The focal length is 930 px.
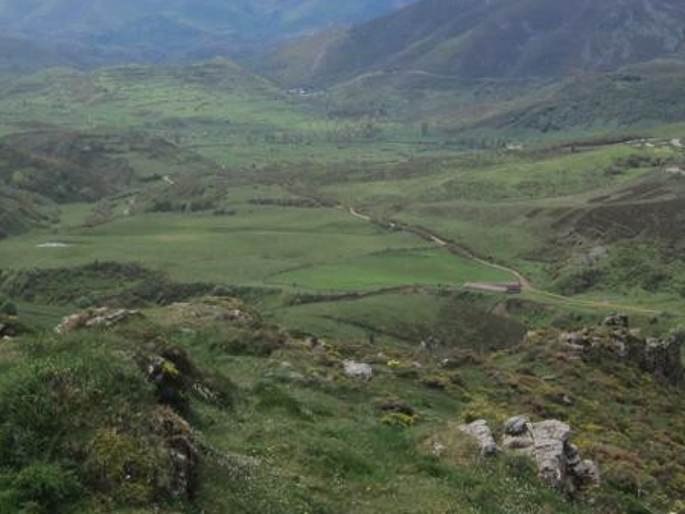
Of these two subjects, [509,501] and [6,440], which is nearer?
[6,440]

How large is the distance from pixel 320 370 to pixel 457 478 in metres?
20.7

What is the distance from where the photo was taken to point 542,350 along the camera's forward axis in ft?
257

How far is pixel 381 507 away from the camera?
3413cm

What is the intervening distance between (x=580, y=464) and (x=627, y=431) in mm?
19137

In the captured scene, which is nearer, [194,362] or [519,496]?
[519,496]

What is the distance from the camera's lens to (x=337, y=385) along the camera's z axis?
5363 centimetres

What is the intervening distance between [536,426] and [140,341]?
61.8 feet

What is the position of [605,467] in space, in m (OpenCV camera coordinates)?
(12.15, 9.64, 44.47)

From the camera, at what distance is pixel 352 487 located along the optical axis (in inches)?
1411

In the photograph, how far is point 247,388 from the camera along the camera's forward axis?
48.0 m

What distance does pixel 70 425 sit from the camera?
27.7 meters

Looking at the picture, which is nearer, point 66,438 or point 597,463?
point 66,438

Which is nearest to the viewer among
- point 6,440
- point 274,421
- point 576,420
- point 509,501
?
point 6,440

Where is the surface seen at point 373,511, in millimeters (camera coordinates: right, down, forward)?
(1097, 8722, 33506)

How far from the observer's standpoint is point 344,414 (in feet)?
156

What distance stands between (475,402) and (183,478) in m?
29.5

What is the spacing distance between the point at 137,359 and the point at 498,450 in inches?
599

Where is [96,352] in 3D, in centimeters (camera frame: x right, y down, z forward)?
(-830, 317, 3230)

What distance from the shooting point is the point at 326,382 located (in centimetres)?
5332

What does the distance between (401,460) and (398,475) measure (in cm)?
198

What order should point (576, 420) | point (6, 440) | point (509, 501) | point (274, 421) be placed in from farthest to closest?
point (576, 420) → point (274, 421) → point (509, 501) → point (6, 440)

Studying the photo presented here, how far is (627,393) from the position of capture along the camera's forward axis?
70061 mm
